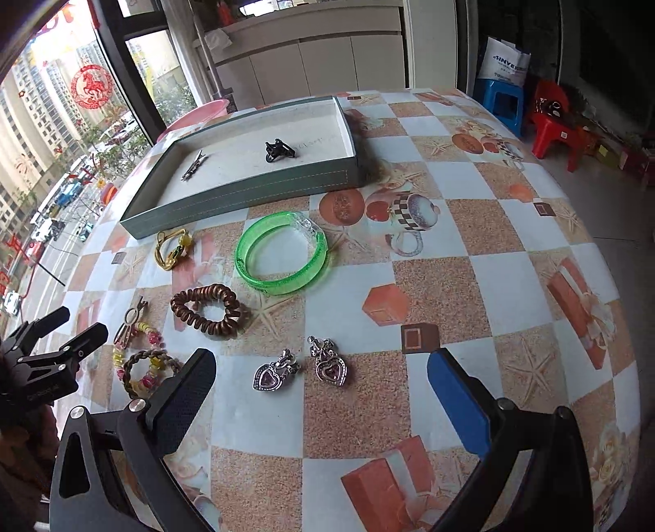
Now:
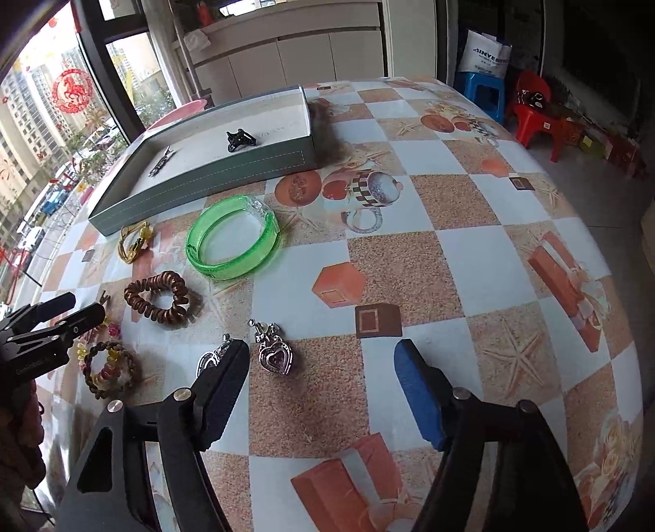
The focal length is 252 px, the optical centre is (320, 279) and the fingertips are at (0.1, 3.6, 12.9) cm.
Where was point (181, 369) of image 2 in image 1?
[235, 379]
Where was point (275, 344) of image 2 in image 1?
[331, 358]
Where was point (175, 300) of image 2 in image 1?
[226, 313]
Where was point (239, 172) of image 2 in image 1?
[283, 186]
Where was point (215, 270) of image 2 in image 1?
[268, 286]
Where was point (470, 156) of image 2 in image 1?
[499, 180]
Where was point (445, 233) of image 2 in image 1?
[477, 259]
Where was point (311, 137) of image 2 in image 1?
[356, 158]
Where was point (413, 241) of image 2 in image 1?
[450, 266]
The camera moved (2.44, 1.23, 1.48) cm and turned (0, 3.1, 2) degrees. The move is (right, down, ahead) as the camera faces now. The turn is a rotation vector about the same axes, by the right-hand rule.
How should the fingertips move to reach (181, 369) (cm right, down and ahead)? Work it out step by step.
Match in image 1: (235, 379)
Lens distortion: too large to triangulate
Estimated depth ≈ 13.6 cm
Right of the camera ≈ -8.9 cm
Down from the camera ≈ 5.7 cm
From the fingertips = (right, down, depth) - fingertips = (-8.9, 5.7, 13.6) - (0.1, 3.6, 12.9) = (-9.0, 2.1, 0.7) cm
If I closed now, would that point be between the fingertips? no
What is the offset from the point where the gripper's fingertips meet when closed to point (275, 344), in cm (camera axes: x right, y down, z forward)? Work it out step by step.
Match in image 1: (331, 358)
Lens distortion: small
Without the rotation = (331, 358) rotated by (0, -3.1, -2) degrees = (320, 358)
Disparity in x = 320 - 275 = 45 px
Pixels from centre = 320 - 320 = 0 px
Depth = (focal length · move right - pixels from centre · move ahead) / disparity = (252 · 2.44 - 0 · 1.48) / 45 = (614.88 - 0) / 45 = 614.88 / 45 = 13.7 cm
Right of the camera = (x - centre x) · depth / focal length = (275 - 320) · 13.7 / 252 = -2.4 cm
Down from the camera = (y - centre y) · depth / focal length = (344 - 279) · 13.7 / 252 = 3.5 cm
From the fingertips = (right, down, depth) - fingertips = (-2.4, 3.5, 13.7) - (0.1, 3.6, 12.9) = (-2.5, -0.1, 0.8) cm
If I closed now, would that point be between the fingertips? maybe
